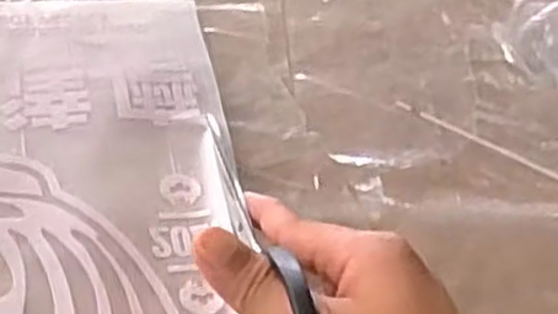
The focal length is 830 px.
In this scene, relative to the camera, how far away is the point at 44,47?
0.431 m

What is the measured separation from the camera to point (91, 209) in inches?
14.78

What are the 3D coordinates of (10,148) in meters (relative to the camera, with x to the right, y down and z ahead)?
(-0.129, -0.004, 0.386)

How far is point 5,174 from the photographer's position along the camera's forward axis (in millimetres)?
376

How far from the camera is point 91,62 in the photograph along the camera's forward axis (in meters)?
0.429

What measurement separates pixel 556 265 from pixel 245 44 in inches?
7.69

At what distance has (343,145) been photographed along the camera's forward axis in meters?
0.435

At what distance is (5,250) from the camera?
351 millimetres

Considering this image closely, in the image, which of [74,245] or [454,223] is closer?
[74,245]

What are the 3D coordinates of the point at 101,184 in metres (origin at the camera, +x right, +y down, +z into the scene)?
(-0.084, 0.013, 0.386)

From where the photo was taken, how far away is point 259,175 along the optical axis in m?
0.410

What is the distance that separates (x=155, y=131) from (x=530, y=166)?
0.644 feet

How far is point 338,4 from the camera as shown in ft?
1.697

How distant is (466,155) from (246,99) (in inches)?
4.65

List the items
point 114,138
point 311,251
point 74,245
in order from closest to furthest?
point 311,251, point 74,245, point 114,138

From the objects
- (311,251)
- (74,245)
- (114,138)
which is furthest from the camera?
(114,138)

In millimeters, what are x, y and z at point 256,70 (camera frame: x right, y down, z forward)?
(-13, -47, 459)

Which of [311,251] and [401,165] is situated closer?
[311,251]

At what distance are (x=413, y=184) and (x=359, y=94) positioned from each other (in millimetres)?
67

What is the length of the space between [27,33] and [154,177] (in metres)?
0.115

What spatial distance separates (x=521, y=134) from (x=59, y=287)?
26.3 cm

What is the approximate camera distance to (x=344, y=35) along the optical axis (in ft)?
1.644
